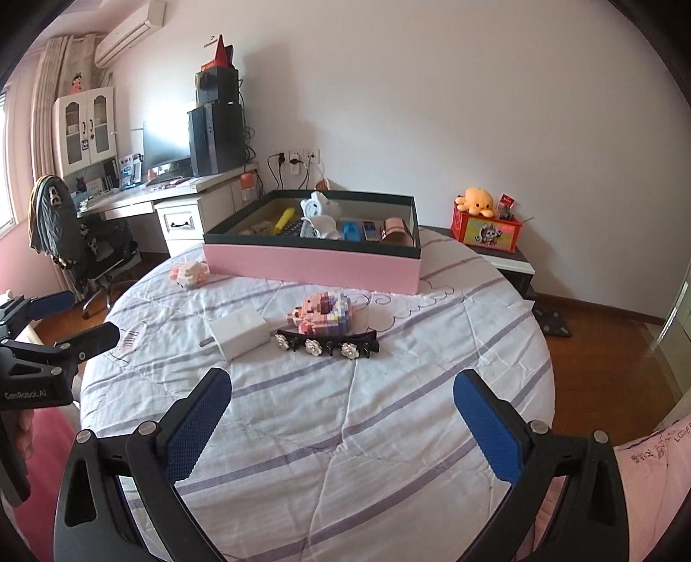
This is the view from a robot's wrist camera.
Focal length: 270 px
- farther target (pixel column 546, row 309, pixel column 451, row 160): pixel column 546, row 309
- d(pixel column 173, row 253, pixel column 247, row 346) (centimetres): 121.4
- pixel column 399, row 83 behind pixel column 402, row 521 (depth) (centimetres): 85.5
